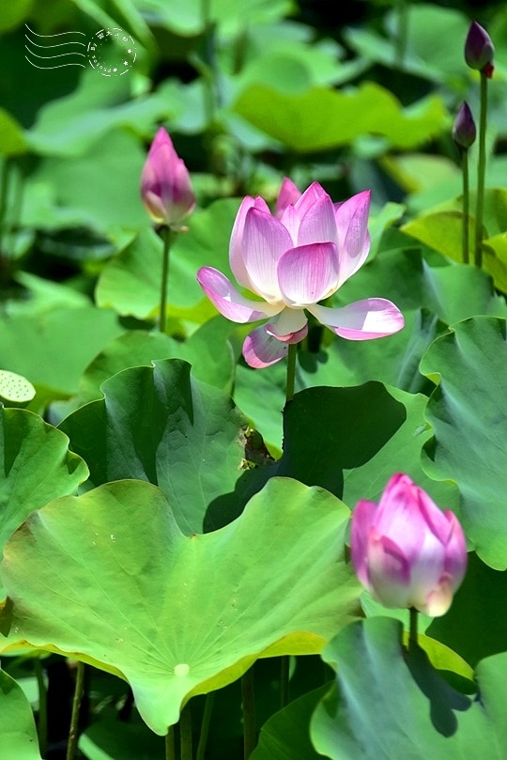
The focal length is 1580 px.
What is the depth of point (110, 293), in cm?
224.0
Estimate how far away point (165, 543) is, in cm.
161.0
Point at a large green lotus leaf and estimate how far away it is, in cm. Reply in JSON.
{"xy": [339, 116], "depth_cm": 326.4}
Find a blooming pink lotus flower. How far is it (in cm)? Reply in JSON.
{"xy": [297, 271], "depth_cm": 158.9}
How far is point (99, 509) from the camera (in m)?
1.606
